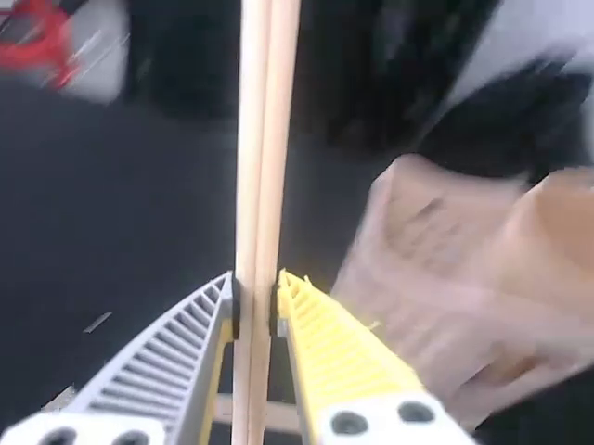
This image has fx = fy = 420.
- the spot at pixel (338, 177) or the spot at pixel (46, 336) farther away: The spot at pixel (338, 177).
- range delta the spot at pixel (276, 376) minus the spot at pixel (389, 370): 233 mm.
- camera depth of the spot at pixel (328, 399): 82 mm.
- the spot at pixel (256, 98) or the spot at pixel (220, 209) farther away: The spot at pixel (220, 209).
